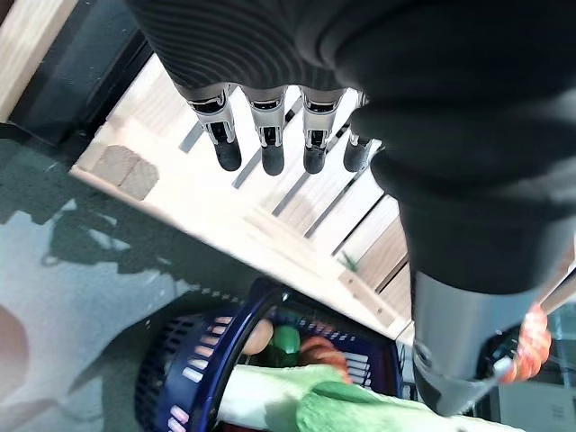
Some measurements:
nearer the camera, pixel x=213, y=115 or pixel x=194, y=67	pixel x=194, y=67
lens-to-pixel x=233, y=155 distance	15.1 cm
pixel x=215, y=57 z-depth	8.3 cm
